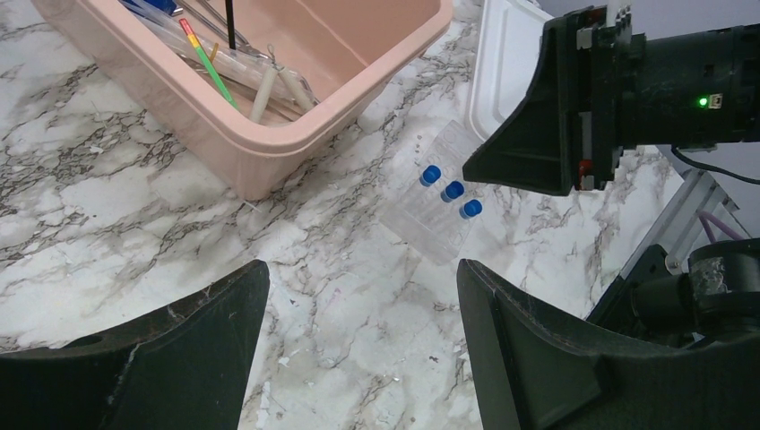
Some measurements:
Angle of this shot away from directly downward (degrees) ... 30 degrees
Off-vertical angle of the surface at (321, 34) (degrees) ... 13 degrees
